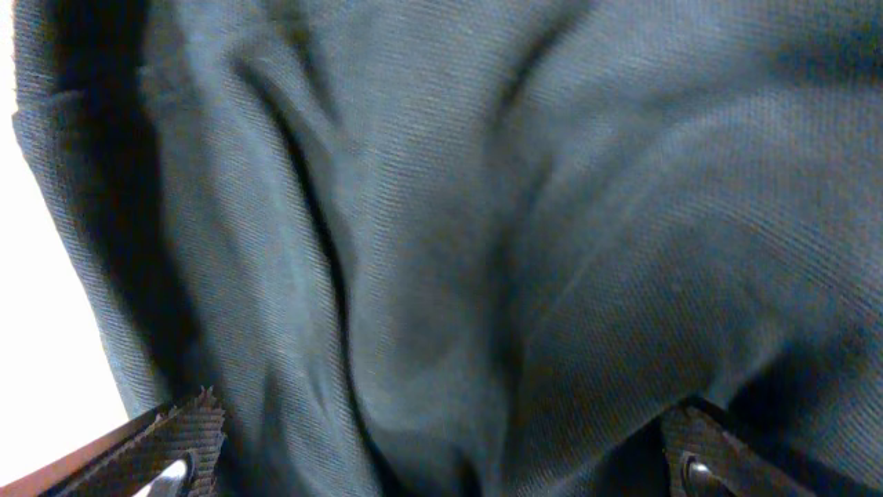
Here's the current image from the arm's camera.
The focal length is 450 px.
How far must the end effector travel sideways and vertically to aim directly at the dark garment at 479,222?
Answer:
0.008 m to the right and 0.037 m up
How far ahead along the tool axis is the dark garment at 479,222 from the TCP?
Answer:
roughly 0.013 m
